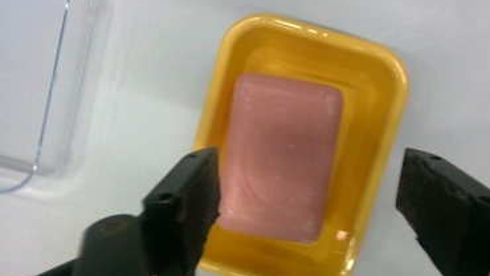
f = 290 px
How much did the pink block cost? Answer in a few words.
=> Can't tell from the photo.
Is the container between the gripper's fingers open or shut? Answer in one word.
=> Open
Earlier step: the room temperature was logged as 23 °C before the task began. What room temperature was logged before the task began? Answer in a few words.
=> 23 °C
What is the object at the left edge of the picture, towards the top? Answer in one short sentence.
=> It is part of a clear, see-through container.
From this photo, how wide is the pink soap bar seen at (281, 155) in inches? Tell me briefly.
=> Something like 2.0 in.
